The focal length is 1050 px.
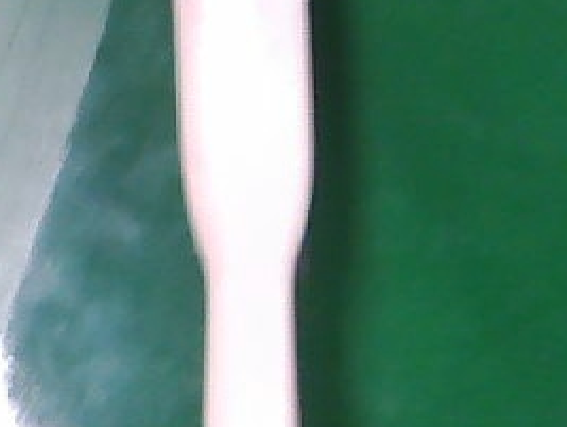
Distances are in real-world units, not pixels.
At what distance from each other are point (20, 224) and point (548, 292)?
176 millimetres

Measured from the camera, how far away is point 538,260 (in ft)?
1.152

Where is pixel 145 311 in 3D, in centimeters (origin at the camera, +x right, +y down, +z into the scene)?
(-4.5, 3.2, 34.3)

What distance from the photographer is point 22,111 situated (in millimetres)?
364

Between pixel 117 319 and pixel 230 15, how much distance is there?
103 millimetres

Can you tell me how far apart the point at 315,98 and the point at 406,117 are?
0.106 feet

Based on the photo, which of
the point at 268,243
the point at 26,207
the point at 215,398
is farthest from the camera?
the point at 26,207

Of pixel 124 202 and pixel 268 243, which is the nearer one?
pixel 268 243

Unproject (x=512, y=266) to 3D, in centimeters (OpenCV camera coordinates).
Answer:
(7.6, 1.8, 35.0)

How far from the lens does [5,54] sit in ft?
1.216

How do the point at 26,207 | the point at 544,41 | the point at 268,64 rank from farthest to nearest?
the point at 544,41 > the point at 26,207 > the point at 268,64

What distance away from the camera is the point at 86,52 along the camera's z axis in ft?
1.219

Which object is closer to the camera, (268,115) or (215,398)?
(215,398)

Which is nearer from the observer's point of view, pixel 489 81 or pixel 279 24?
pixel 279 24

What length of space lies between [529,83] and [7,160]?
0.593ft

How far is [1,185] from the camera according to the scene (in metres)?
0.356

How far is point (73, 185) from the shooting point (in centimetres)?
35.6

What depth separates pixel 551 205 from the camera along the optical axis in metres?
0.358

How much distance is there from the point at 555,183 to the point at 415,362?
80 mm

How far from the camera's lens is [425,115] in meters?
0.367

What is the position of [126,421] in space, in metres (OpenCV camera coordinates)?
(-0.050, 0.066, 0.332)

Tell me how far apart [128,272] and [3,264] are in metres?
0.040

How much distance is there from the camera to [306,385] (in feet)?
1.105
